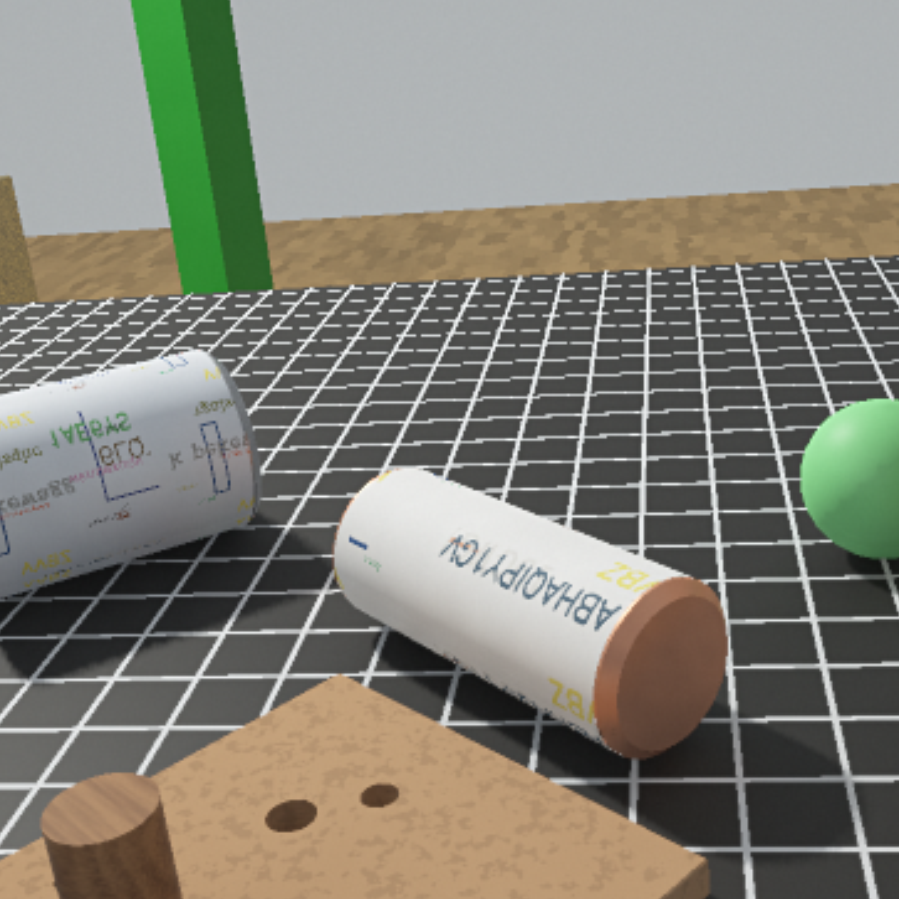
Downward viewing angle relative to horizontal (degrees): 21
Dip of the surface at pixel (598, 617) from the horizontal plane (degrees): 39
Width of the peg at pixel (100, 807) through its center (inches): 0.9
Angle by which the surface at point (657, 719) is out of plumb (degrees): 0
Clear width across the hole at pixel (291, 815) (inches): 0.5
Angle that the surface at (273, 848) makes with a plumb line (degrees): 90
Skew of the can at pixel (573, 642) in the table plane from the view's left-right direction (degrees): 52
